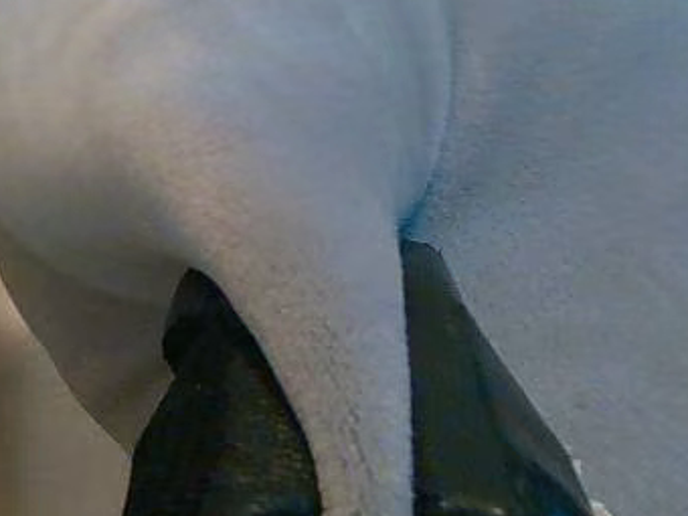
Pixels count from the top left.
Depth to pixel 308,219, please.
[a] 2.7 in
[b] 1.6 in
a
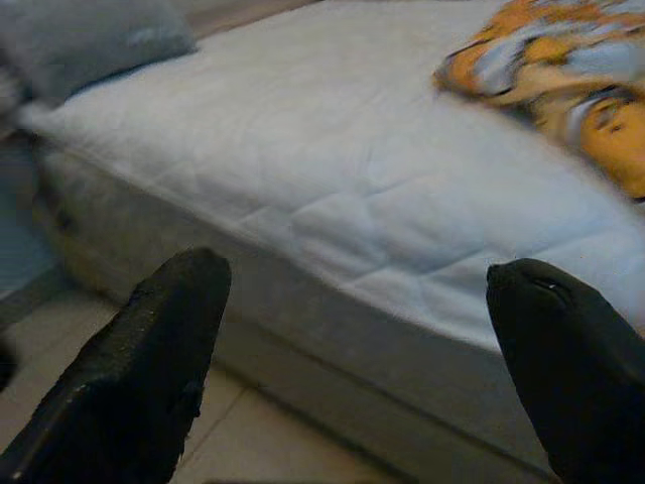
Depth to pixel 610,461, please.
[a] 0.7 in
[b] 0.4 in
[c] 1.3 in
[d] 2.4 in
d
